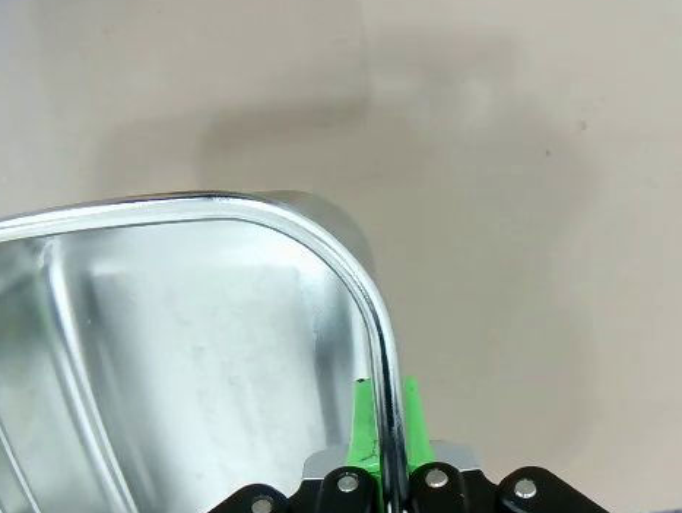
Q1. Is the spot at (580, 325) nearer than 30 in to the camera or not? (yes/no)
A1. Yes

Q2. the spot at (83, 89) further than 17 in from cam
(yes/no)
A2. No

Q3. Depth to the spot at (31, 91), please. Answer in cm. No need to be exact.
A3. 32 cm.

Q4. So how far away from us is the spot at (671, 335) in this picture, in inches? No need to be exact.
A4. About 12 in from the camera.

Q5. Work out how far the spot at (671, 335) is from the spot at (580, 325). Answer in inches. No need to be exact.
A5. About 3 in.

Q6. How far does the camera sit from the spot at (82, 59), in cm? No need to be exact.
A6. Estimated at 31 cm.

